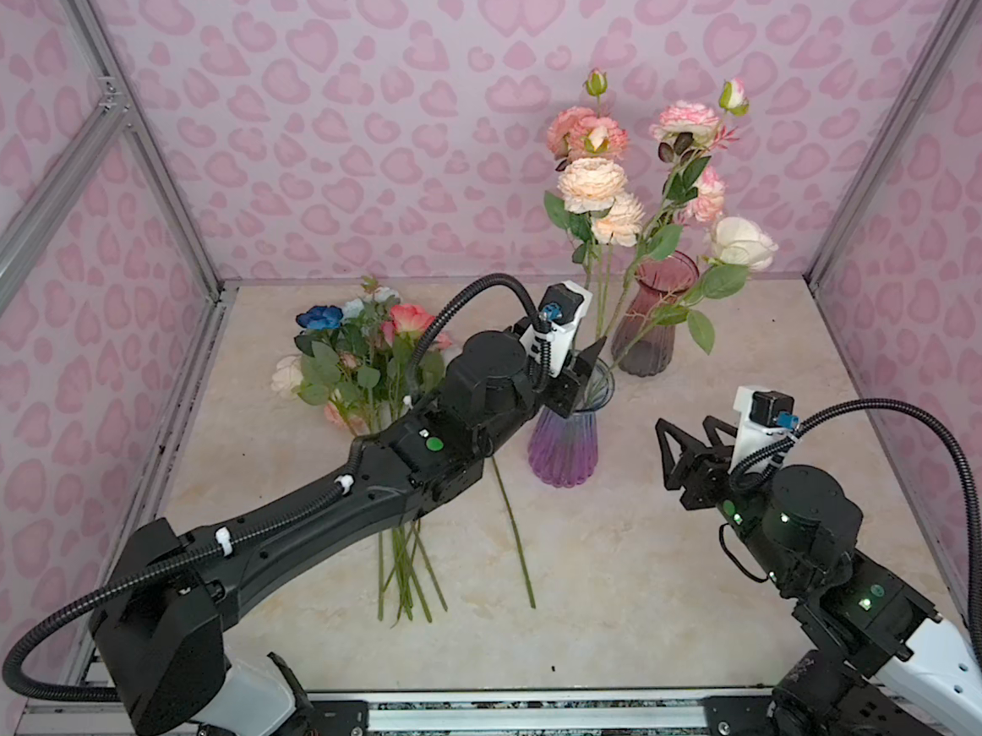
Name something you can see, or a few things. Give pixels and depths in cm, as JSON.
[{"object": "red grey glass vase", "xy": [642, 346], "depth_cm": 104.0}]
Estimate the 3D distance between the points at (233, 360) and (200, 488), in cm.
25.4
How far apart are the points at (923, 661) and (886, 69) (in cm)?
83.6
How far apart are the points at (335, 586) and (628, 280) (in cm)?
57.4
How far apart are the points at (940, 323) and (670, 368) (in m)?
0.397
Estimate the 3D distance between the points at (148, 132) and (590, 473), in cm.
87.1
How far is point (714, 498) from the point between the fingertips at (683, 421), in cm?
10.7
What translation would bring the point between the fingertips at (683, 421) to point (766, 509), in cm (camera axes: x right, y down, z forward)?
2.1, 5.6, -16.8
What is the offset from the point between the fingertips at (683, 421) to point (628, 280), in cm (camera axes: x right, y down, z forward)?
-5.6, -16.8, 3.5
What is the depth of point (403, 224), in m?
1.172
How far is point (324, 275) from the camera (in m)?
1.264
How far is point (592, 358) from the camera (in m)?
0.649
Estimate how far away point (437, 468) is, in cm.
54.8
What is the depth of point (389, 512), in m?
0.526
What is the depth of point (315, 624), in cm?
83.9
